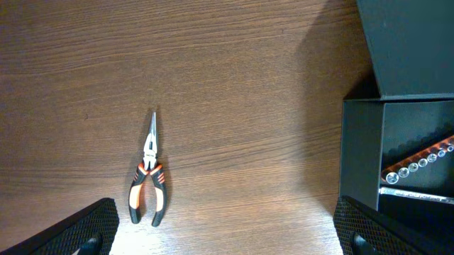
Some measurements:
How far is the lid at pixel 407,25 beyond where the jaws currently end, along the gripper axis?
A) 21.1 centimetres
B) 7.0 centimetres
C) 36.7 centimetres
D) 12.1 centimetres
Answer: A
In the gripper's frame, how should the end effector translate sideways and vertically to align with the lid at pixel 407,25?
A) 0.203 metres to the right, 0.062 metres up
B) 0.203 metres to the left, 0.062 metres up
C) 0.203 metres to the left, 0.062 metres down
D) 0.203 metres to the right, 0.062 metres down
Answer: A
